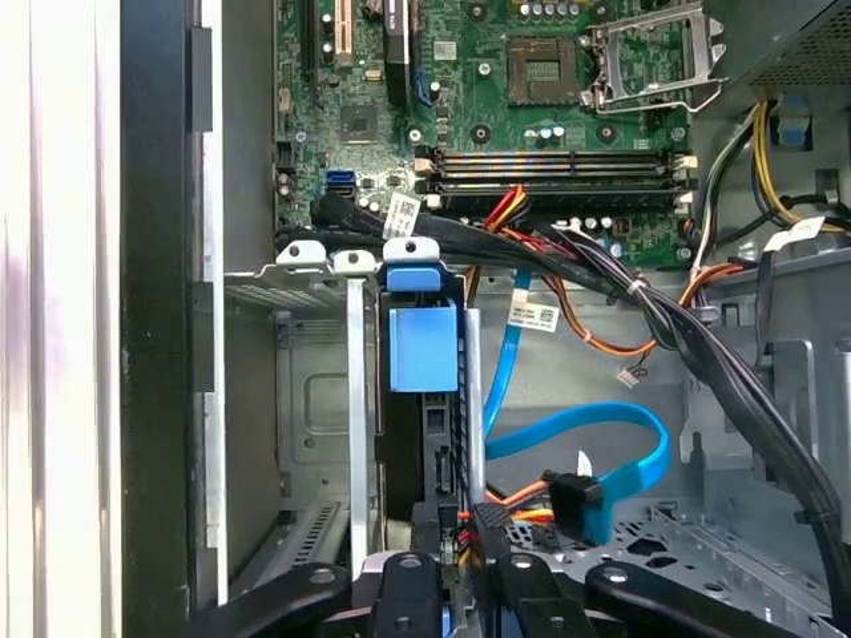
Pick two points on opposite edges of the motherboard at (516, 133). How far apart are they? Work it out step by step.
True size ≈ 24.3 cm
Edge pixels: (277, 133), (688, 133)
Size in the image = 688 − 277 = 411 px
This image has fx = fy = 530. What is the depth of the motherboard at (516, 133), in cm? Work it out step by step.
Depth = focal length × true size / size in the image = 530 × 24.3 / 411 = 31.3 cm
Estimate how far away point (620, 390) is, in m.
0.322
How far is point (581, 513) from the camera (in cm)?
12.1
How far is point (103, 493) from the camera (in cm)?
31.7
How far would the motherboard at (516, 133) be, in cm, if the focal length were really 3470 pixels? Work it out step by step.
Depth = focal length × true size / size in the image = 3470 × 24.3 / 411 = 205.2 cm
